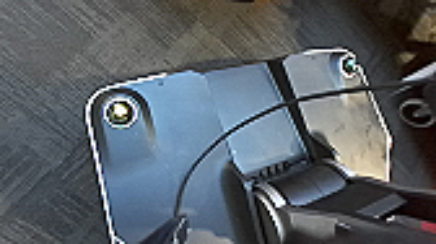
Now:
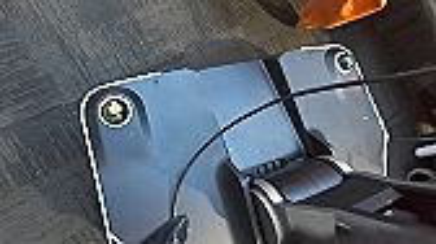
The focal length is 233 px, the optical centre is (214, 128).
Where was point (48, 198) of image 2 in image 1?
out of view
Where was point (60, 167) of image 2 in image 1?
[74, 229]
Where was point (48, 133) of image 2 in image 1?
[48, 203]
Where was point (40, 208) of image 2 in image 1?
out of view
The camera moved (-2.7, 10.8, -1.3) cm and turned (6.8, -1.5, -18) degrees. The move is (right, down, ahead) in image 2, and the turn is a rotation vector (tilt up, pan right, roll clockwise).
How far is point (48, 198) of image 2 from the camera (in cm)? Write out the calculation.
In image 1: out of view, so can't triangulate
Depth ~ 58.5 cm
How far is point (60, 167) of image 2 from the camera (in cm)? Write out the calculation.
In image 1: (74, 229)
Lens distortion: small
With the camera's turn undone = (74, 229) rotated by (-6.8, 1.5, 18) degrees = (46, 211)
Disparity in y = 211 - 167 = 44 px
Pixels from centre = 211 - 128 = 83 px
Depth = (focal length * move down - pixels from centre * move ahead) / disparity = (233 * 10.8 - 83 * (-1.3)) / 44 = (2516.4 - (-107.9)) / 44 = 2624.3 / 44 = 59.6 cm
